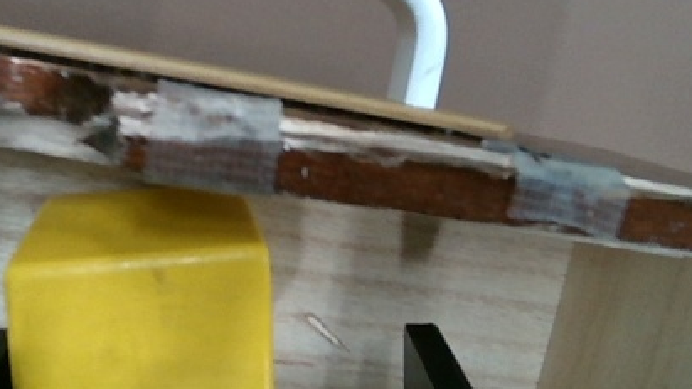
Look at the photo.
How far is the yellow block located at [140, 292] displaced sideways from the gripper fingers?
12 millimetres left.
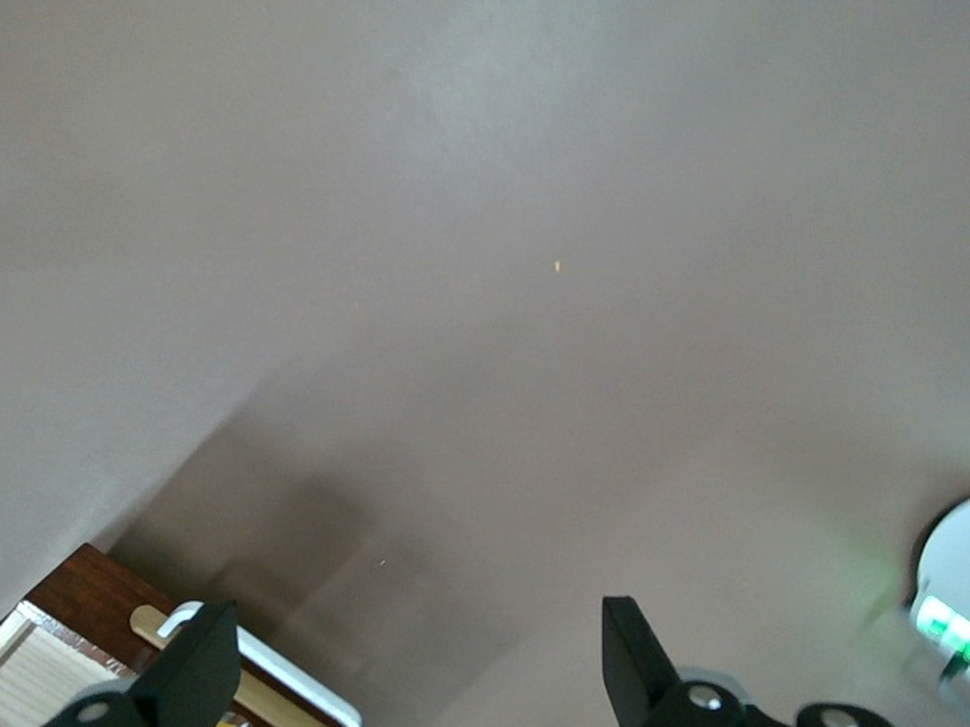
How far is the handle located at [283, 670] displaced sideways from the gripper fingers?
113 millimetres left.
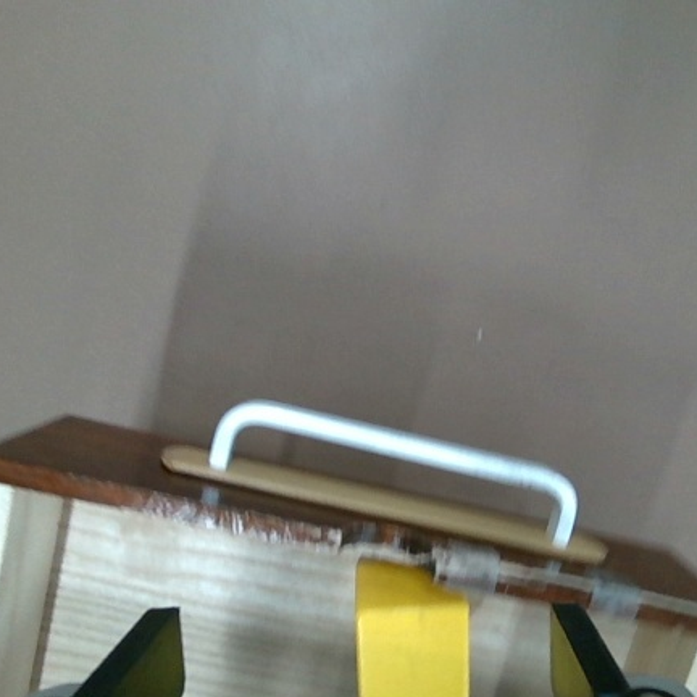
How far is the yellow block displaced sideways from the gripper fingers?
12 millimetres right.
